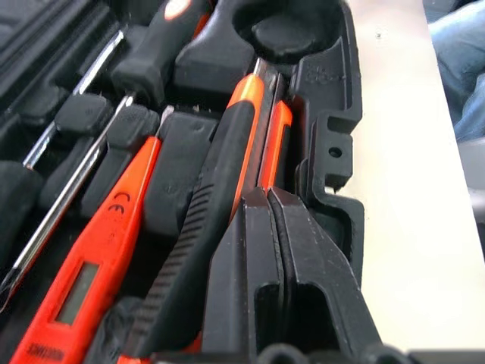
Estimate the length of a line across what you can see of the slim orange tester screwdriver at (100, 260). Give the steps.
Actual size: about 1.9 cm
Opposite edges: (72, 245), (125, 273)
Apparent size = sqrt((125 - 72)^2 + (273 - 245)^2) = 60 px
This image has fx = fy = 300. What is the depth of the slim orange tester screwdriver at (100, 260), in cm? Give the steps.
Distance = focal length * actual size / apparent size = 300 * 1.9 / 60 = 9.5 cm
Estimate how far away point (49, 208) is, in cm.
10.5
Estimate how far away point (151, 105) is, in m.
0.135
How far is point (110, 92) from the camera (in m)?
0.143
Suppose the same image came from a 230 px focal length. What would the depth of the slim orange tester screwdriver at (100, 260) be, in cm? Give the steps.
Distance = focal length * actual size / apparent size = 230 * 1.9 / 60 = 7.3 cm
